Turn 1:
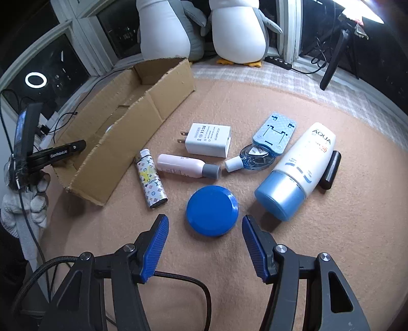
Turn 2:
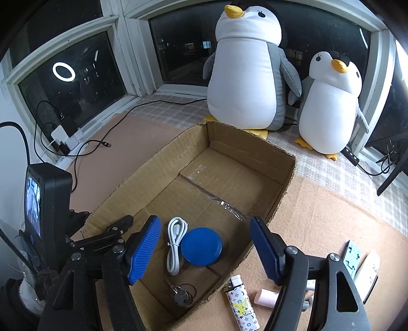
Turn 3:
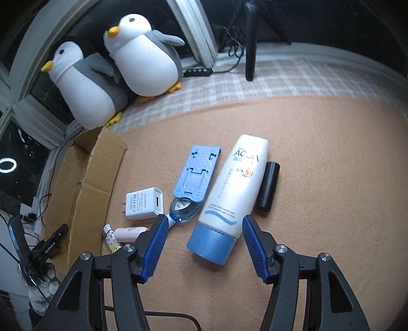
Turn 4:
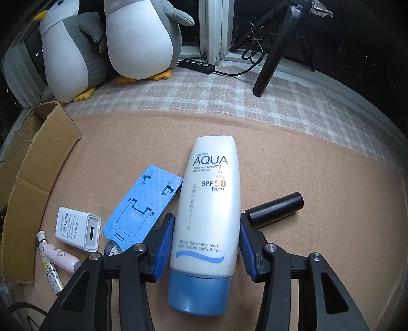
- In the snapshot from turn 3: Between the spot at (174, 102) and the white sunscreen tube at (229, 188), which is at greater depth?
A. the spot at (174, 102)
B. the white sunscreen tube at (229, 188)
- A. the spot at (174, 102)
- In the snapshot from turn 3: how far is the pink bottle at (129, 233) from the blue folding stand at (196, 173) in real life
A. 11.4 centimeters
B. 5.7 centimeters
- A. 11.4 centimeters
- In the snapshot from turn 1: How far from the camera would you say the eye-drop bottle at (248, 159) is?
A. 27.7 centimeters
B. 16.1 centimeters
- B. 16.1 centimeters
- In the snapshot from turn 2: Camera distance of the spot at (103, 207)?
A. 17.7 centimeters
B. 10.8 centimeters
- A. 17.7 centimeters
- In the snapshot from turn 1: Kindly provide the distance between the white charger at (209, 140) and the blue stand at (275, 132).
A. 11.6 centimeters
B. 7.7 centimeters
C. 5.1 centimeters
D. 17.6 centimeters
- B. 7.7 centimeters
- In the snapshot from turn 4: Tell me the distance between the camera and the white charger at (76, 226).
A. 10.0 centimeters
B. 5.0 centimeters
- A. 10.0 centimeters
